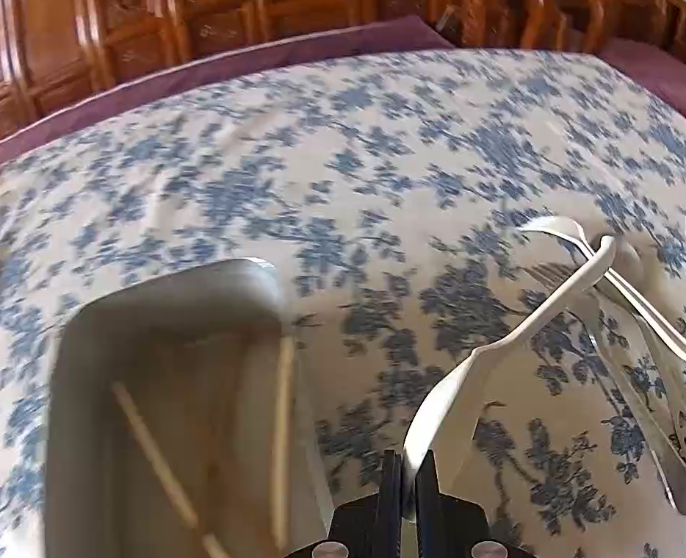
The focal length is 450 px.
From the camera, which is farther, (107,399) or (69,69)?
(69,69)

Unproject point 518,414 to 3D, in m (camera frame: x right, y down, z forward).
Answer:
(0.086, 0.066, 0.204)

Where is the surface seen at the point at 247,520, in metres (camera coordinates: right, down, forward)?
(-0.047, 0.106, 0.180)

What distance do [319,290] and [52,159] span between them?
47.0cm

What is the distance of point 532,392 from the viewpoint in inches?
8.32

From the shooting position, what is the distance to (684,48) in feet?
3.334

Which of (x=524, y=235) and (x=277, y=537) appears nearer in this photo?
(x=277, y=537)

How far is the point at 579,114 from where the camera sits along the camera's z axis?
0.436 meters

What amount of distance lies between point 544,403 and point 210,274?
18.2cm

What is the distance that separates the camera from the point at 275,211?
33.1 centimetres

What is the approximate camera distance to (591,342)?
22.8cm

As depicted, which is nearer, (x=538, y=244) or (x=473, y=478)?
(x=473, y=478)

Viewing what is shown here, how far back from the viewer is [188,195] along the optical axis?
367 mm

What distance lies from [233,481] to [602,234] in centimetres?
29.1

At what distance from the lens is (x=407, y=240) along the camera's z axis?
29.8 centimetres

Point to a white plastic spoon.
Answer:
[513, 337]

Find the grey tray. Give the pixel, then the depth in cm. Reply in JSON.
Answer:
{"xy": [65, 440], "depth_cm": 17.3}

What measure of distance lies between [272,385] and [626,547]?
0.193 metres

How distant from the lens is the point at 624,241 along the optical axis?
10.74 inches
